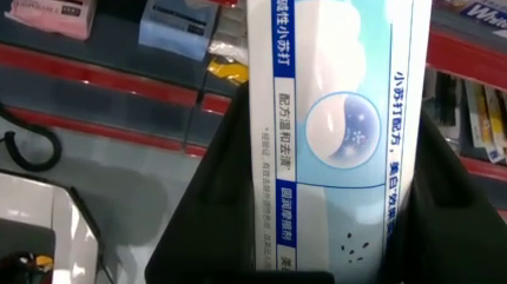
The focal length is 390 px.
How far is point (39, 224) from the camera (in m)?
0.838
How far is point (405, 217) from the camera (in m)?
0.086
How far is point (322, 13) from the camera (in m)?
0.069
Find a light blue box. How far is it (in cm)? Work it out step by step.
Location: (178, 19)
Edges: (144, 13), (212, 32)
Apparent span = √((212 - 144)² + (32 - 13)²) = 71 px
Real span ≈ 11.6 cm
Distance from the camera = focal length · real span / apparent span = 390 · 11.6 / 71 = 63.7 cm
